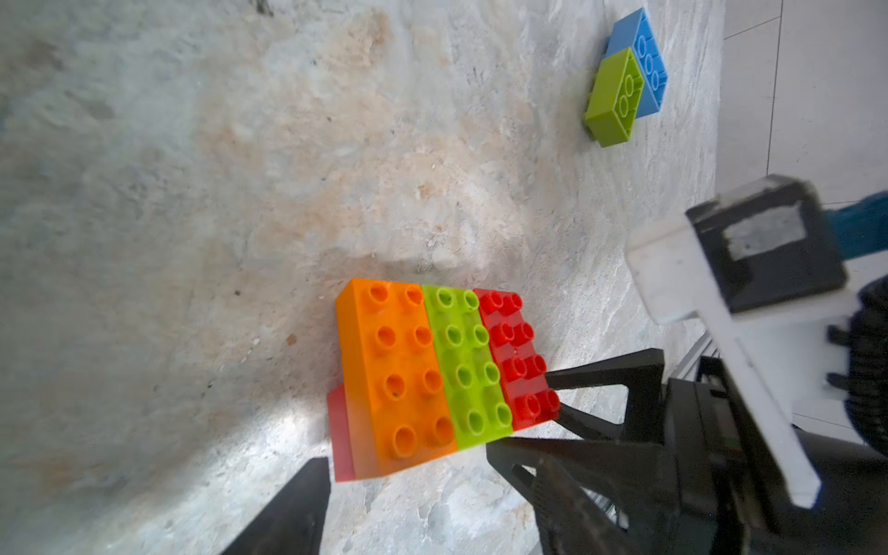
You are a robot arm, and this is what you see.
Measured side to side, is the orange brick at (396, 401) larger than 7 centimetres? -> no
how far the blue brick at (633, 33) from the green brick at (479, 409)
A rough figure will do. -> 26 centimetres
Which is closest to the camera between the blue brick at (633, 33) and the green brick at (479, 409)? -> the green brick
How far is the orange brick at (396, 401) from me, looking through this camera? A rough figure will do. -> 10 centimetres
